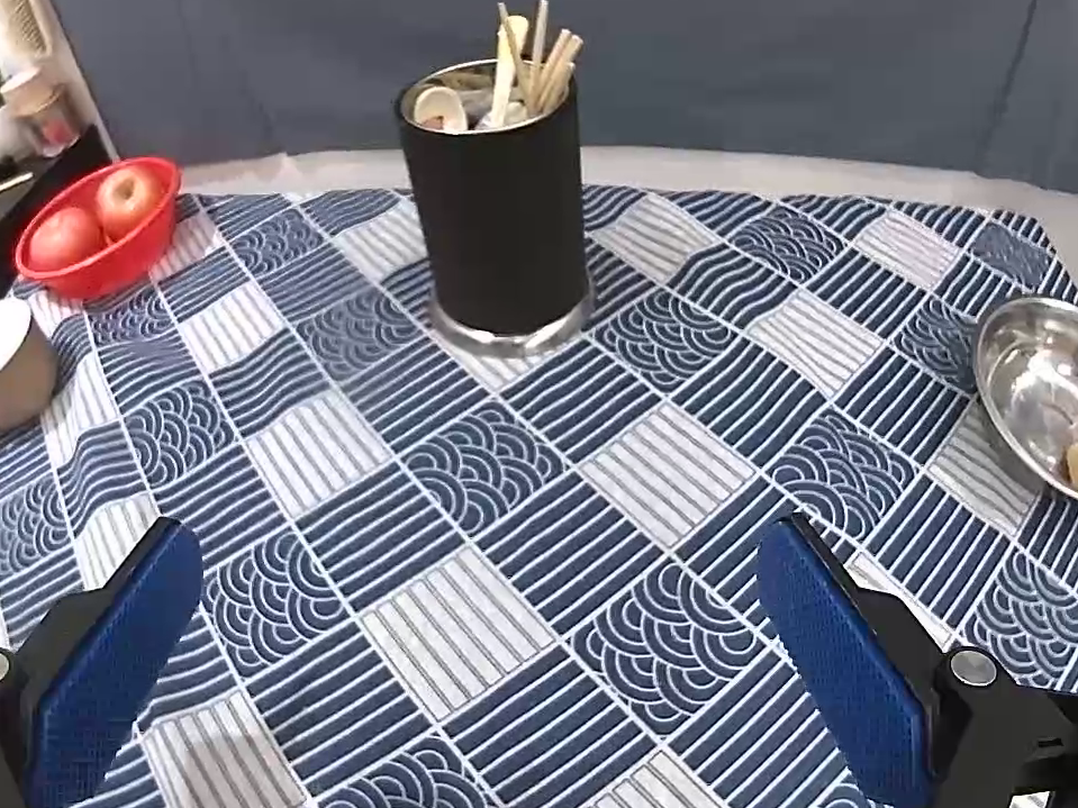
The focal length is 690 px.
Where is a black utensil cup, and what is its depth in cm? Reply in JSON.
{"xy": [500, 198], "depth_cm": 37.4}
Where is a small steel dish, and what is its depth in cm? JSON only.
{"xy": [1056, 375], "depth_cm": 34.0}
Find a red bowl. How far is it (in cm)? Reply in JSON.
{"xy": [125, 259], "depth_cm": 54.1}
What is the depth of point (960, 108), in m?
0.456
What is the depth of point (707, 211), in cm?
52.2
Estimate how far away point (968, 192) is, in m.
0.498
